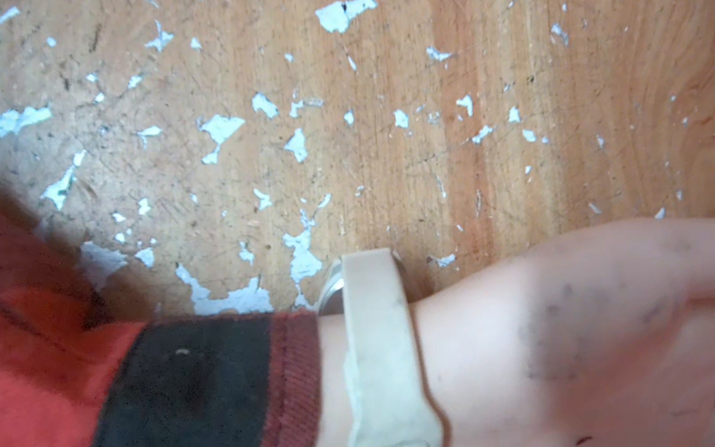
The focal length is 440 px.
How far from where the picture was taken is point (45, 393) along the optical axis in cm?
9.5

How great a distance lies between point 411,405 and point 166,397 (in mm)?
53

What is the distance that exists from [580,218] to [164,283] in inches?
5.43

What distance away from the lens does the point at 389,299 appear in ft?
0.352

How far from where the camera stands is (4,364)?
3.77 inches

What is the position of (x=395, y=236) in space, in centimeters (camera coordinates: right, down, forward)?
(1.3, 0.4, 14.6)

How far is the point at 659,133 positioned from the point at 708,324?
7.2 cm

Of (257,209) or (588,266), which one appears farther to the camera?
(257,209)

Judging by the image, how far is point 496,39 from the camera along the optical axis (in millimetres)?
156

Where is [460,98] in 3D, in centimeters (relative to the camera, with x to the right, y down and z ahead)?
(3.6, -3.9, 15.3)

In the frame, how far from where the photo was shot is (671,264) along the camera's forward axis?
10.2 centimetres

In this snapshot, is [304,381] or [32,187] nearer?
[304,381]

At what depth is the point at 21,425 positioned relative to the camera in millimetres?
94

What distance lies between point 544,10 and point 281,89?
9.5 cm

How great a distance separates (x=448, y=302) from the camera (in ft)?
0.353

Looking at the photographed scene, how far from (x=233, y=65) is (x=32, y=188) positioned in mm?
69

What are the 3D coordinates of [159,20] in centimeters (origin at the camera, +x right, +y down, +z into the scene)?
(-6.1, -5.9, 15.3)

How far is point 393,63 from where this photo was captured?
154mm

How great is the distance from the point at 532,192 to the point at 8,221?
157 millimetres

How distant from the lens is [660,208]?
0.150 metres

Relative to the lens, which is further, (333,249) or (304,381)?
(333,249)
